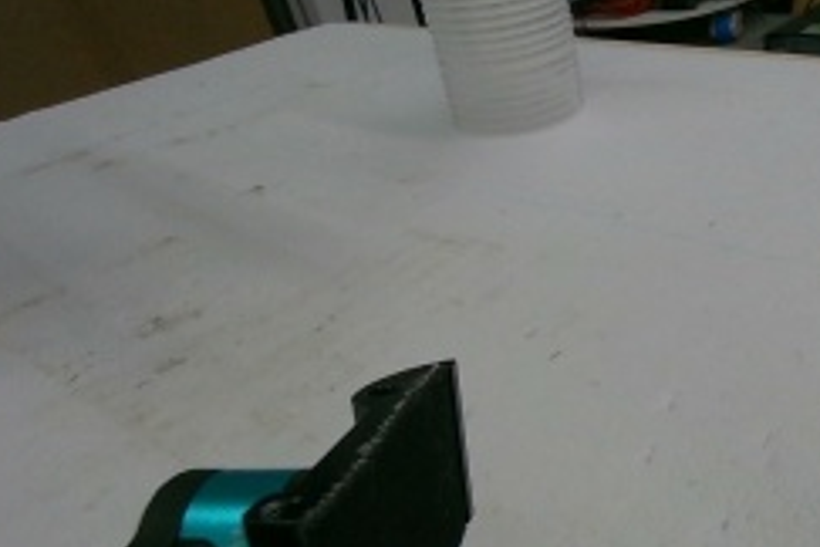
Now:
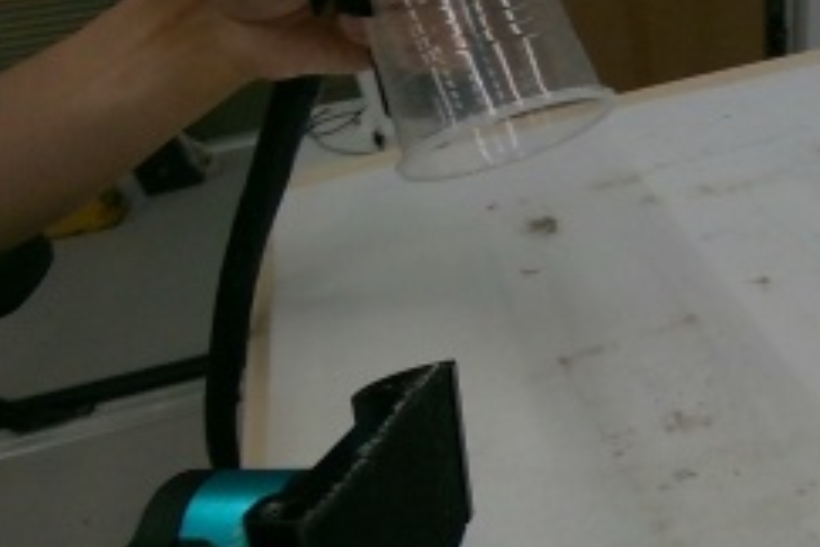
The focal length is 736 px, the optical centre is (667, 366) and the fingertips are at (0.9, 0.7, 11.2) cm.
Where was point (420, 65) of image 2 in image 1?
out of view
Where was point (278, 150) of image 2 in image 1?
out of view
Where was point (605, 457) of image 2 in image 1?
[53, 388]
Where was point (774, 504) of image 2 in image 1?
[289, 348]
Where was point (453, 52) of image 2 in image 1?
out of view
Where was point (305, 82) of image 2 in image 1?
out of view
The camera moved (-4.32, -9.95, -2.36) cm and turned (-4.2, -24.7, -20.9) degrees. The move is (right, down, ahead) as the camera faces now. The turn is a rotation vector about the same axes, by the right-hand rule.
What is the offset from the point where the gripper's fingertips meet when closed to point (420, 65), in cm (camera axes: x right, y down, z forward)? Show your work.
In image 1: out of view, so can't triangulate
Estimated depth: about 18.9 cm
Right of the camera = (x - centre x) * depth / focal length = (420 - 667) * 18.9 / 736 = -6.3 cm
Down from the camera = (y - centre y) * depth / focal length = (65 - 366) * 18.9 / 736 = -7.7 cm
From the fingertips = (right, down, depth) - fingertips = (-6.3, -7.7, 18.9) - (0.9, 0.7, 11.2) = (-7.2, -8.4, 7.7) cm
Between the fingers? no
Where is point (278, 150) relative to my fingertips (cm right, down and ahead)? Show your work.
In image 1: out of view, so can't triangulate
Estimated depth: about 29.8 cm
Right of the camera: about -15.9 cm
Down from the camera: about -8.8 cm
From the fingertips = (right, down, depth) - fingertips = (-15.9, -8.8, 29.8) - (0.9, 0.7, 11.2) = (-16.8, -9.5, 18.6) cm
Between the fingers? no
